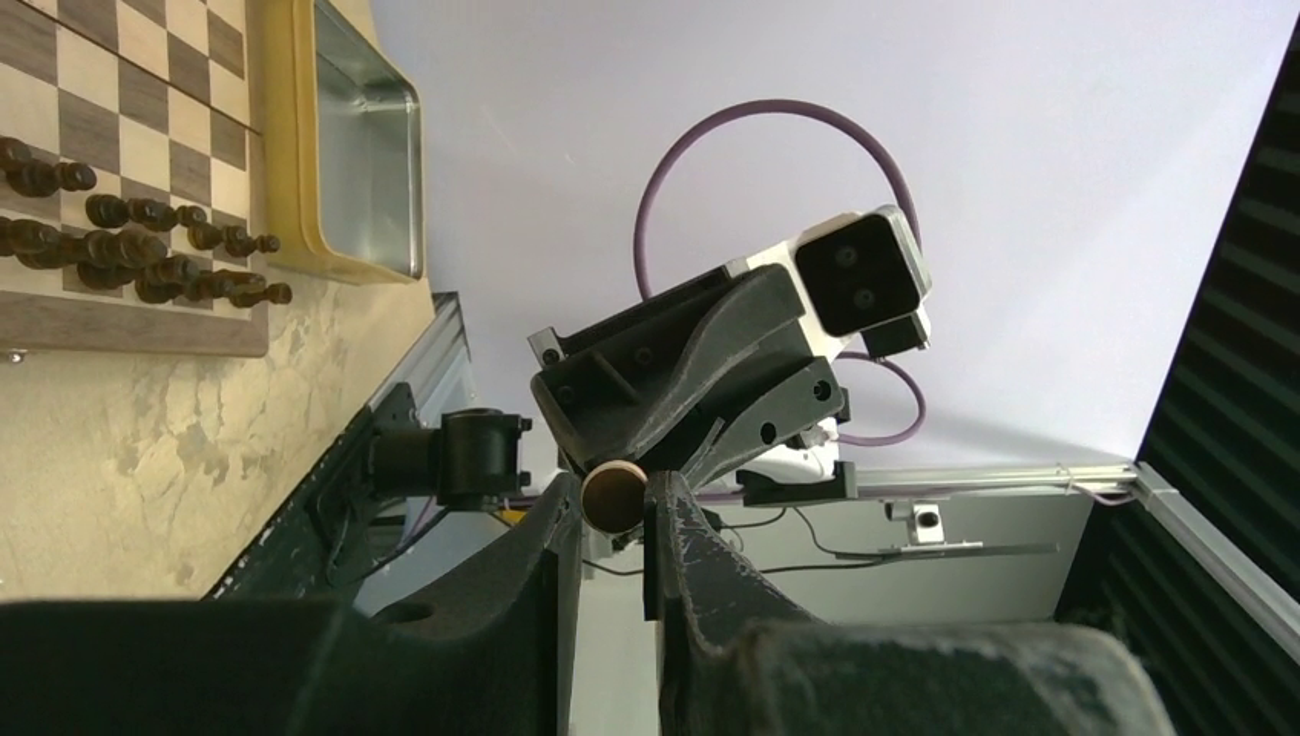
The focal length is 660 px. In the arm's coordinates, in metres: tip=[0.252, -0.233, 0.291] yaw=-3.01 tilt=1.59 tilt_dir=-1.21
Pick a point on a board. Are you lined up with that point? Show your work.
Board: pixel (123, 69)
Where the gripper would land if lowered vertically: left of the picture
Error right in the picture ≈ -0.069 m (measured parallel to the ground, though from here the point appears right of the landing spot)
Error up in the picture ≈ 0.241 m
Picture right, in the arm's axes = (cos(yaw), sin(yaw)) = (cos(-3.01), sin(-3.01)) = (-0.991, -0.131)
Picture up, in the arm's axes = (-sin(yaw), cos(yaw)) = (0.131, -0.991)
Move = error right · picture right + error up · picture up = -0.069 · (-0.991, -0.131) + 0.241 · (0.131, -0.991) = (0.100, -0.230) m
New position = tip + move = (0.252, -0.233) + (0.100, -0.230) = (0.352, -0.463) m
Distance to move = √(0.100² + (-0.230)²) = 0.251 m
Lined up (within 0.02 m)? 0.251 ≥ 0.02, so no
